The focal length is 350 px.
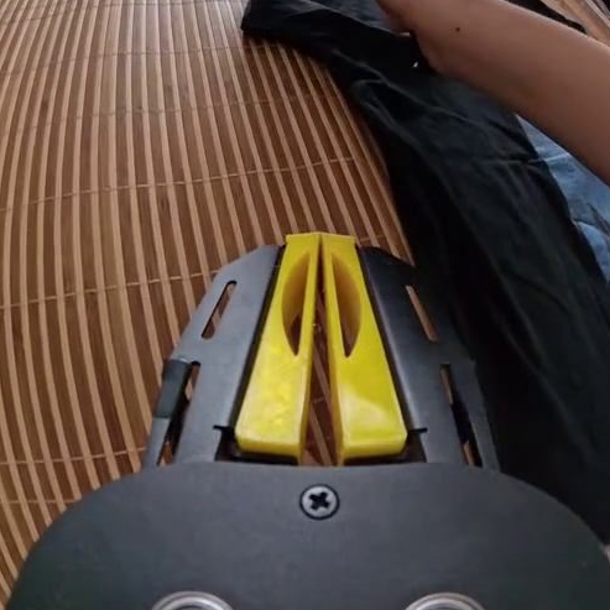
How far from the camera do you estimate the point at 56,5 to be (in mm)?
192

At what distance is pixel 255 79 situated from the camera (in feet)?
0.740

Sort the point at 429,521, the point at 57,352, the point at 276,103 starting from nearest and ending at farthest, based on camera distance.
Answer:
the point at 429,521, the point at 57,352, the point at 276,103

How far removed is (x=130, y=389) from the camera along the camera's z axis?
0.549 ft

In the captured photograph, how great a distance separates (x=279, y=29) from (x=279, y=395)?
292 millimetres

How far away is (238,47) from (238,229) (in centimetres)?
16.4

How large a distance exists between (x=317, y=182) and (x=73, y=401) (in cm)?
19.6

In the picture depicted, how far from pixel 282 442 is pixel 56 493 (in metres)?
0.167

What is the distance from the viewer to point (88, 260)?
173 millimetres

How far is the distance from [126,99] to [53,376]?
0.602 feet

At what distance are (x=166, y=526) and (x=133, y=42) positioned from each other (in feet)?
1.009

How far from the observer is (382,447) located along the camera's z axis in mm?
68

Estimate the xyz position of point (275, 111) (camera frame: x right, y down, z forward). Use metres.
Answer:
(-0.023, -0.137, 0.223)

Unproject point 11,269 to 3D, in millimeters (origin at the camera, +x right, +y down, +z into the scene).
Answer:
(-169, -12, 160)

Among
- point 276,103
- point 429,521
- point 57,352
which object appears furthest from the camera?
point 276,103

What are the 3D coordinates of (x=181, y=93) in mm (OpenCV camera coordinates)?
(-91, -146, 208)

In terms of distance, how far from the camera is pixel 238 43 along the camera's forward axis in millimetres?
229

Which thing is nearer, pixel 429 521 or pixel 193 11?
pixel 429 521

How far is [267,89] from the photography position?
226 millimetres

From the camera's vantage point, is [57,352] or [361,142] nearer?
[57,352]

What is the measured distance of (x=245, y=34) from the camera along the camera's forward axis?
0.768ft

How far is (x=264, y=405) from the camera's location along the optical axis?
0.074 meters
